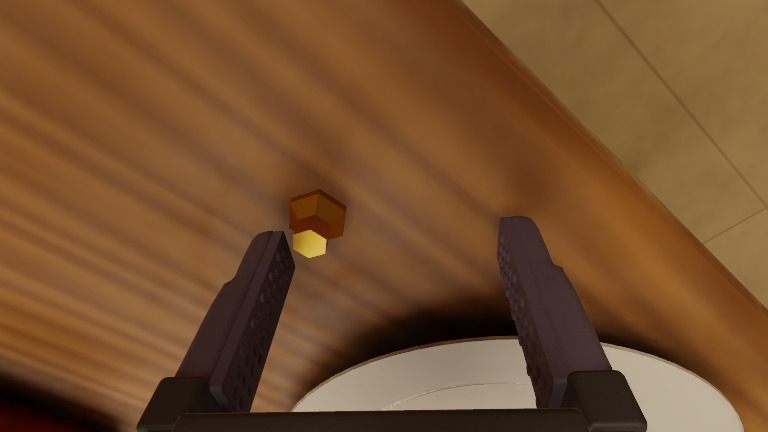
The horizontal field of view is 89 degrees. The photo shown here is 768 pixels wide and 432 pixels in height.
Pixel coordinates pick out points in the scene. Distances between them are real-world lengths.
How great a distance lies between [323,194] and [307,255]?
21 millimetres

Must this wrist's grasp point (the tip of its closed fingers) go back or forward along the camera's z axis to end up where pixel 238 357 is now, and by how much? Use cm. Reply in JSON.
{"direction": "back", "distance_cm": 3.7}

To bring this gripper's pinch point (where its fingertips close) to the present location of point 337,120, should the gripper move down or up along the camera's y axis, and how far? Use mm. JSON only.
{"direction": "up", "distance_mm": 38}

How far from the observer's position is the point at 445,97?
0.368ft

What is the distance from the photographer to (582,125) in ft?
0.442

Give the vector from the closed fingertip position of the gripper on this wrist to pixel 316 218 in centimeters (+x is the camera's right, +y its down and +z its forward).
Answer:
(-2.4, -0.8, -0.2)

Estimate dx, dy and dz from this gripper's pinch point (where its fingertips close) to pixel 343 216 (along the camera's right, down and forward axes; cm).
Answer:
(-1.6, -0.9, 0.4)

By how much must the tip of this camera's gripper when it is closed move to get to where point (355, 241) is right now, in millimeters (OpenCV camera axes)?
(-13, 0, 15)

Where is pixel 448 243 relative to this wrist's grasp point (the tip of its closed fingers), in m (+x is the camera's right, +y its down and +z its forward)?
(0.021, 0.001, 0.014)

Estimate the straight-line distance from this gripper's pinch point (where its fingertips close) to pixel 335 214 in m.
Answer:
0.021

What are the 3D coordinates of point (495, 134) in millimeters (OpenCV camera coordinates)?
(34, -25, 119)

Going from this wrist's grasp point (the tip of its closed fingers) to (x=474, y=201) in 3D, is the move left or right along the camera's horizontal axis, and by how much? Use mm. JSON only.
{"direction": "right", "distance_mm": 28}

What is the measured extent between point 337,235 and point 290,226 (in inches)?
0.66

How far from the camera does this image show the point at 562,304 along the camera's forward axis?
9.1 centimetres

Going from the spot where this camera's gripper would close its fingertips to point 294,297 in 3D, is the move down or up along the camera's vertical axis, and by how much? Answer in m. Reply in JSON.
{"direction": "down", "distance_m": 0.025}

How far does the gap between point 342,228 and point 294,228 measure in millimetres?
16

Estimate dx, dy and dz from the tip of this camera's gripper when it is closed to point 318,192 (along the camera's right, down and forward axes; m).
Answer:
(-0.024, -0.017, 0.000)

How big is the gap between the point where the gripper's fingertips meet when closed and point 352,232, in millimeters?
19

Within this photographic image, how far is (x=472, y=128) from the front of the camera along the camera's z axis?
117 mm

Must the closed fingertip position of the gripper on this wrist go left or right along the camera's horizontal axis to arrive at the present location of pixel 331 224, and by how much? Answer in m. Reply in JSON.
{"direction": "left", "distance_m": 0.020}
